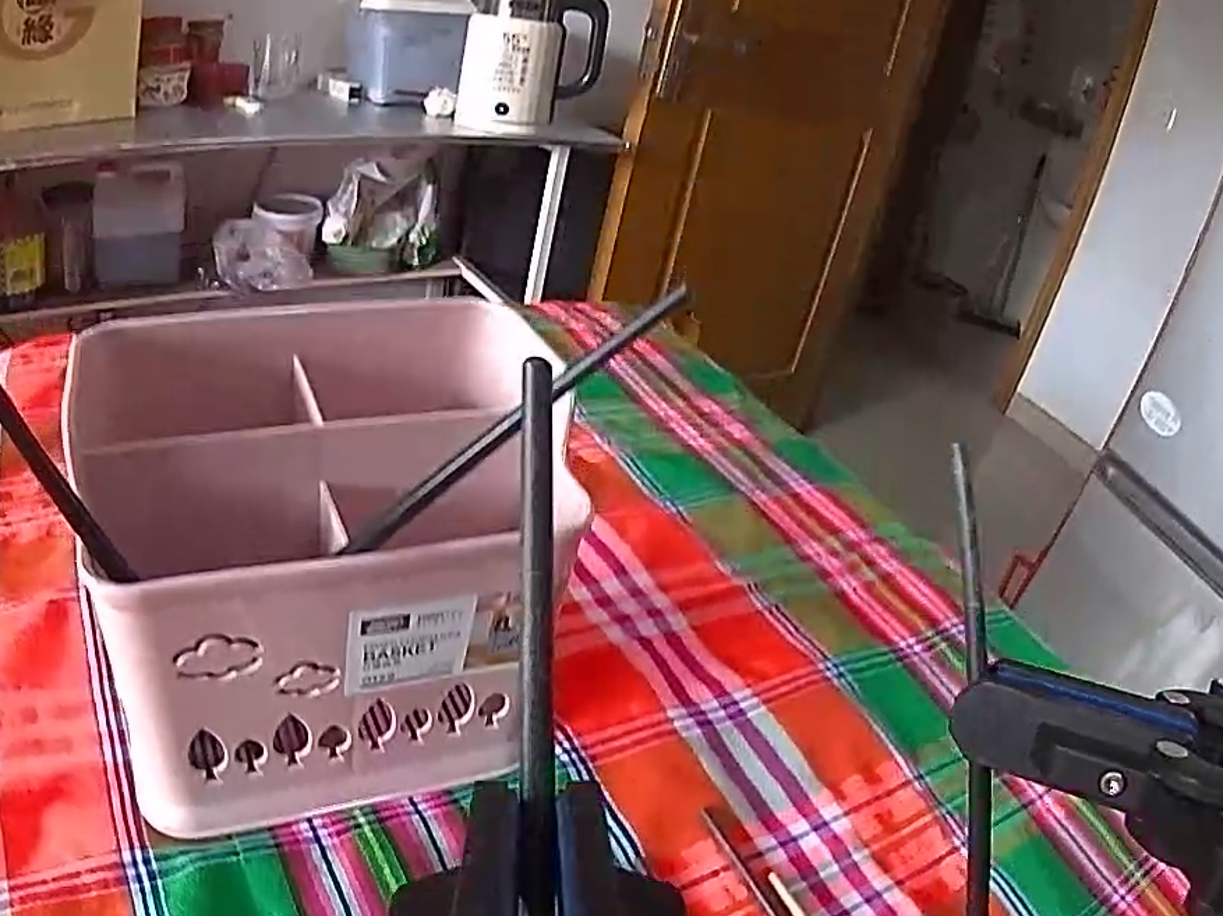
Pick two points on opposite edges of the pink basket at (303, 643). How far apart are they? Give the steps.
Real size ~ 17.3 cm
Edges: (304, 303), (372, 802)
Apparent size = sqrt((372 - 304)**2 + (802 - 303)**2) = 504 px
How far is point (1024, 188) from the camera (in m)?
3.233
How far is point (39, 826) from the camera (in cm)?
24.9
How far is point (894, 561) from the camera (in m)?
0.462
